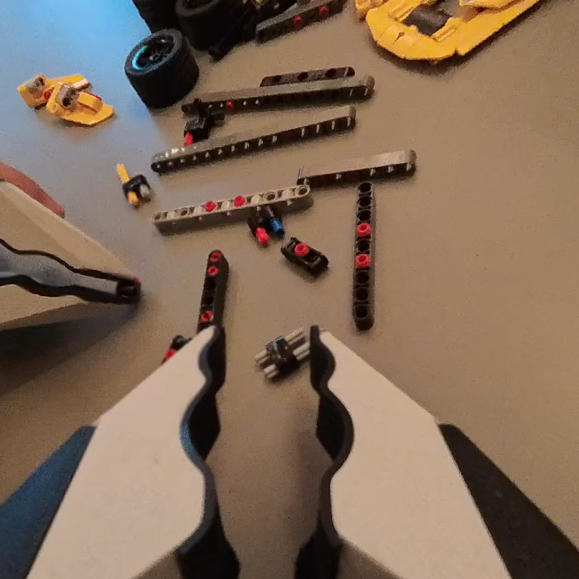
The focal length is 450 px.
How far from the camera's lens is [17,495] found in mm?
71

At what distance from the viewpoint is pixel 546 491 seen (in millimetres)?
129

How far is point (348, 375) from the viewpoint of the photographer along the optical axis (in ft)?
0.36

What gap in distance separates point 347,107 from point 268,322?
12.1 cm

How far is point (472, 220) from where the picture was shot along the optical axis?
7.73 inches

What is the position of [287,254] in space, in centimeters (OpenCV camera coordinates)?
(-0.1, -1.2, 20.8)

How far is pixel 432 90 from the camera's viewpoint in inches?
9.80

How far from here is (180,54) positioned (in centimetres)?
30.9

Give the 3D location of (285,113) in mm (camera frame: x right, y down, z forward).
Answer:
(-3, -93, 280)

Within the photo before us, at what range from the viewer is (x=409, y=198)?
8.41 inches

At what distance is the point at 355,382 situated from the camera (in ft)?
0.35

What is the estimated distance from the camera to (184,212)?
0.25 meters

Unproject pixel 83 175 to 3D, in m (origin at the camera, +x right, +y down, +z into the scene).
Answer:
(-0.135, -0.069, 0.312)

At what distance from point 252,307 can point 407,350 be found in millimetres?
72
